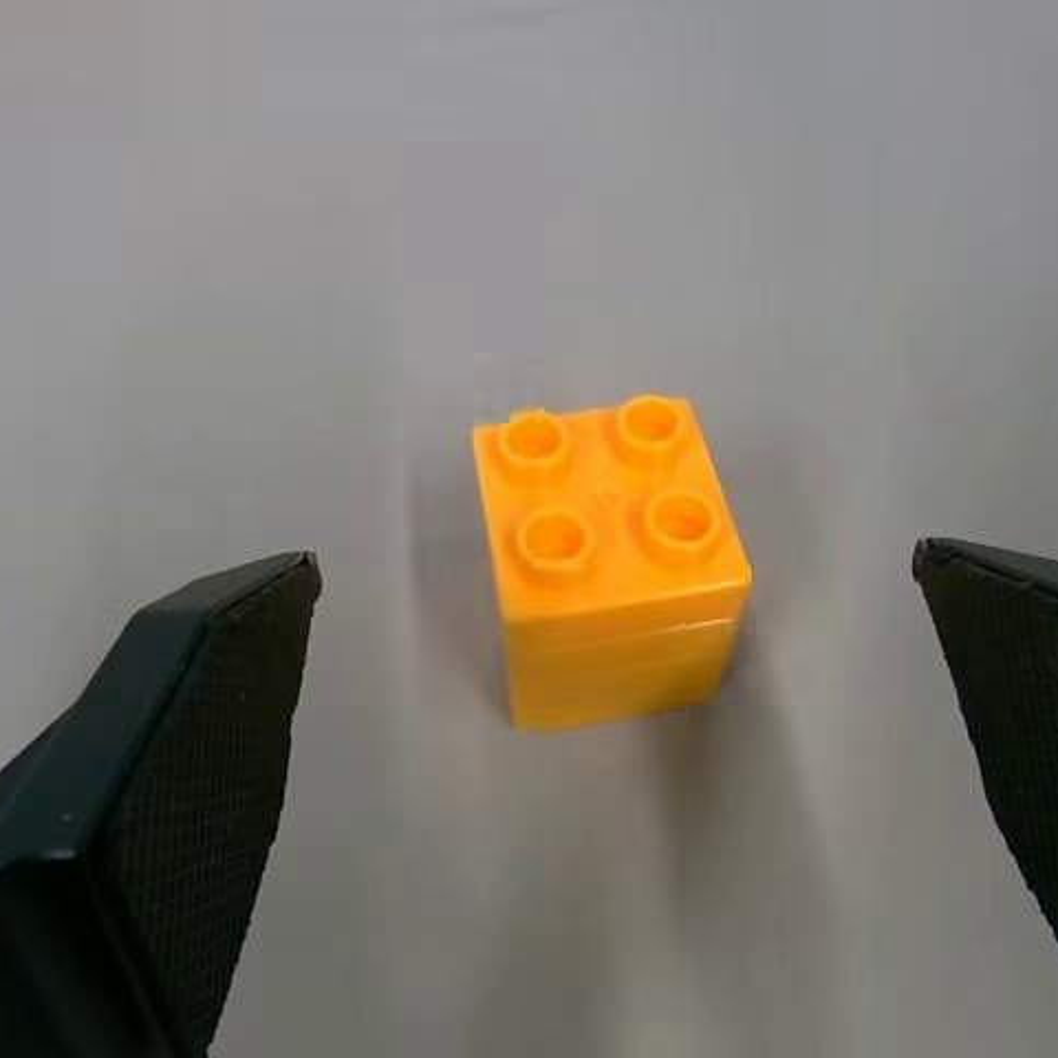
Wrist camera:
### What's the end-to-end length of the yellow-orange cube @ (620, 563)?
approx. 0.046 m

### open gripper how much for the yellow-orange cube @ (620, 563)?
approx. 0.032 m

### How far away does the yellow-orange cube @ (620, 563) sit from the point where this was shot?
approx. 0.112 m

